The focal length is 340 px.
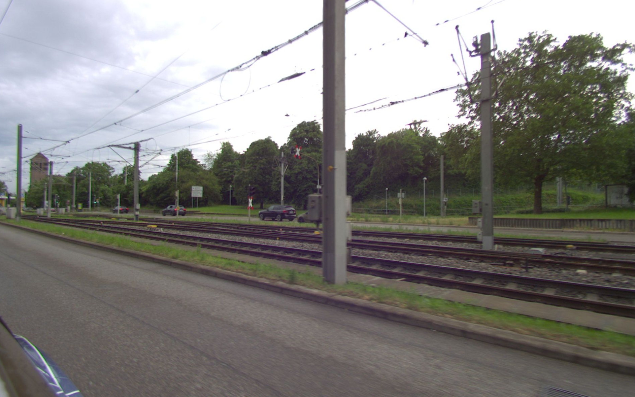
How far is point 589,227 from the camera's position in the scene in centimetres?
2065

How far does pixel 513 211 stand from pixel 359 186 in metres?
26.6

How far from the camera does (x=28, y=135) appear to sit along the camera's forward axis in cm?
2883

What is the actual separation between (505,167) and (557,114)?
5.87 metres

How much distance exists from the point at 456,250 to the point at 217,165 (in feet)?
219

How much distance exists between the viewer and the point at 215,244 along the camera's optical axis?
48.5 ft

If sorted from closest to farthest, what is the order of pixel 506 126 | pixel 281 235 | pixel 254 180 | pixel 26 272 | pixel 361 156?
1. pixel 26 272
2. pixel 281 235
3. pixel 506 126
4. pixel 254 180
5. pixel 361 156

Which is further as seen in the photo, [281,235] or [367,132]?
[367,132]

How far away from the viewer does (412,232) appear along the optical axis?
18.6m

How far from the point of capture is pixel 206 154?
75364 millimetres

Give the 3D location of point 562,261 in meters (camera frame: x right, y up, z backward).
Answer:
(6.97, -1.74, -9.72)

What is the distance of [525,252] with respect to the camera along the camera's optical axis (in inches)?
410

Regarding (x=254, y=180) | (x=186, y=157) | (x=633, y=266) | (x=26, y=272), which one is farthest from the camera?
(x=186, y=157)

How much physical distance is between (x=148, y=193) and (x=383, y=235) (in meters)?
58.0

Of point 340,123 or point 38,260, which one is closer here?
point 340,123

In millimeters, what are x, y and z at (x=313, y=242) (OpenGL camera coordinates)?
(-146, -1814, -14117)

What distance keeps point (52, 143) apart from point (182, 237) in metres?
20.2

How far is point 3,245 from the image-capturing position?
1409 cm

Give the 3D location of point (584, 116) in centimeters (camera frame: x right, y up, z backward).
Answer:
(2013, 601, -2568)

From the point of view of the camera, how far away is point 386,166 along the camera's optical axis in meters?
57.8

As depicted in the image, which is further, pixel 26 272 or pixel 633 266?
pixel 633 266

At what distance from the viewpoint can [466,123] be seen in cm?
3356

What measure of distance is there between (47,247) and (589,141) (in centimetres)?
3594
